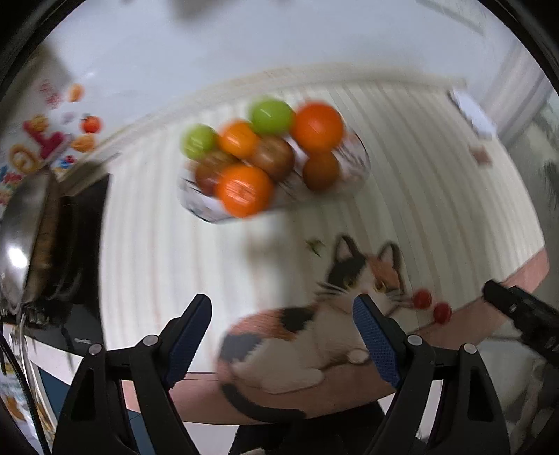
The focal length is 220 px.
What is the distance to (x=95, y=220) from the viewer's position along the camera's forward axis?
33.5cm

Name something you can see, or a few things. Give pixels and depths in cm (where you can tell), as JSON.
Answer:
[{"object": "printed cat", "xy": [314, 329], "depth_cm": 24.4}, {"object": "glass plate", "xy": [360, 164]}, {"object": "steel wok", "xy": [21, 238]}, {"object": "black stove", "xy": [83, 252]}]

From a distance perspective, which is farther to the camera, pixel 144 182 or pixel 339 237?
pixel 144 182

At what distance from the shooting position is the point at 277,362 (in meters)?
0.23

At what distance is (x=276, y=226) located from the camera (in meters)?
0.29

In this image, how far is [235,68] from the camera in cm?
31.3

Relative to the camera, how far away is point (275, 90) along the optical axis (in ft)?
1.22

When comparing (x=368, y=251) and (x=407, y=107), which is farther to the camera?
(x=407, y=107)

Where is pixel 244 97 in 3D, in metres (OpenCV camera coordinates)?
(-0.076, -0.291, 0.376)

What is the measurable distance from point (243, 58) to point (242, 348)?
1.579 feet

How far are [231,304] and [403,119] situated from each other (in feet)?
1.49

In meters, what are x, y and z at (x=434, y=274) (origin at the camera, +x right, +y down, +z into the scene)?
(0.220, 0.054, 0.245)

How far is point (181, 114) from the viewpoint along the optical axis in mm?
372

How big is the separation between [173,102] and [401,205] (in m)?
0.48

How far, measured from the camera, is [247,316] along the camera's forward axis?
0.26 m

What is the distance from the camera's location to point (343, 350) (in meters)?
0.23

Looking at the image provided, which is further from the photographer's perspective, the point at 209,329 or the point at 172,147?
the point at 172,147

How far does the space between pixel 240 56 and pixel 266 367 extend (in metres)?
0.51
